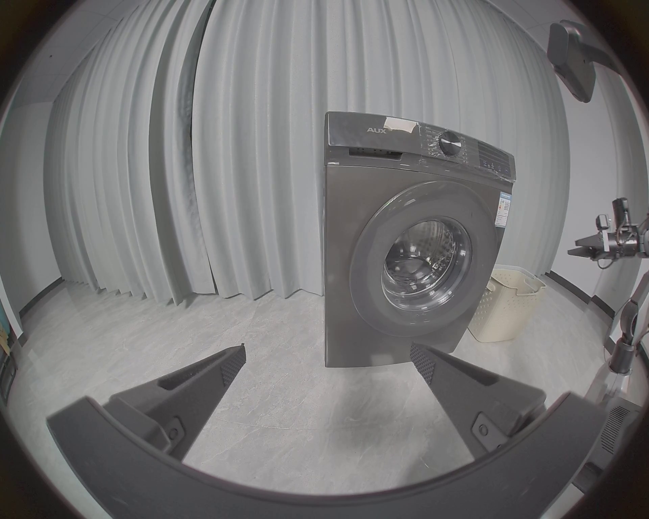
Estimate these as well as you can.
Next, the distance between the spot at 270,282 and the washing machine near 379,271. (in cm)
About 81cm.
